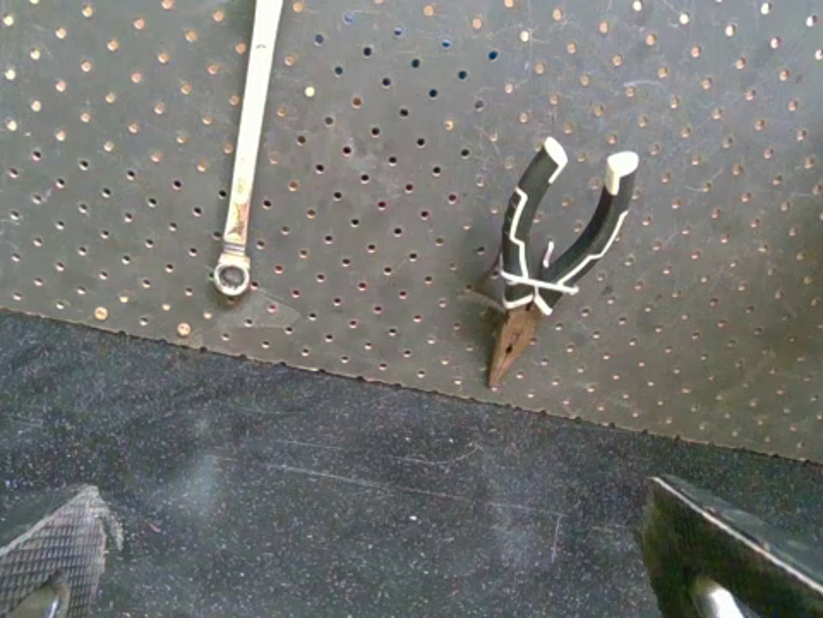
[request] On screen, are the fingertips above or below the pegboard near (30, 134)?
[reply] below
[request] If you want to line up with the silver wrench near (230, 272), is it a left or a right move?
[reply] left
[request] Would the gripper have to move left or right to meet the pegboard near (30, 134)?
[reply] left
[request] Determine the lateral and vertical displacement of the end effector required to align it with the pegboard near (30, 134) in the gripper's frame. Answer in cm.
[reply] left 19.9 centimetres / up 2.4 centimetres
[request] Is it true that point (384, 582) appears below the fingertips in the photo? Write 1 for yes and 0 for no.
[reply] 1
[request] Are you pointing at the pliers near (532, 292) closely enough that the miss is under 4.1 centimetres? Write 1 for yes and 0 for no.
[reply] 0
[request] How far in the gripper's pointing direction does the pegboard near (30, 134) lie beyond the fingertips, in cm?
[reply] 23.6 centimetres
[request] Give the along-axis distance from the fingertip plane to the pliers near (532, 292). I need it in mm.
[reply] 218 millimetres
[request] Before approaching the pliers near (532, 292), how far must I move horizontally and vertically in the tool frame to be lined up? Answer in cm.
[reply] right 8.3 centimetres / down 5.6 centimetres
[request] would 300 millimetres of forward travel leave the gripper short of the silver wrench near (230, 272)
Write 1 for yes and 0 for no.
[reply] 0
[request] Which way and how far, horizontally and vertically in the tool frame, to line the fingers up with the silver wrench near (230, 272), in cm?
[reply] left 9.5 centimetres / down 5.8 centimetres
